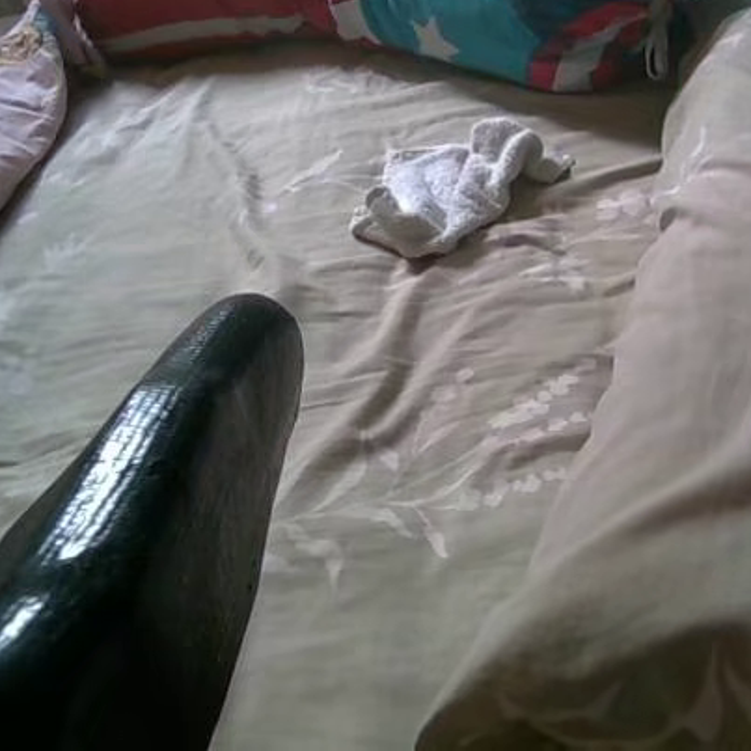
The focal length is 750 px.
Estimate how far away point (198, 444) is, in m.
0.068
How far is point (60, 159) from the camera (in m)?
0.836
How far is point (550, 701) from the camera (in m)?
0.261
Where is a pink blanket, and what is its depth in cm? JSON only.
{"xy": [12, 97], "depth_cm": 86.3}
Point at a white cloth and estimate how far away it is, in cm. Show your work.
Position in the image: (438, 192)
Opposite edges: (364, 239), (528, 129)
Apparent size = sqrt((528 - 364)**2 + (239 - 129)**2) = 197 px
True size ~ 17.0 cm
Distance = focal length * true size / apparent size = 750 * 17.0 / 197 = 64.7 cm
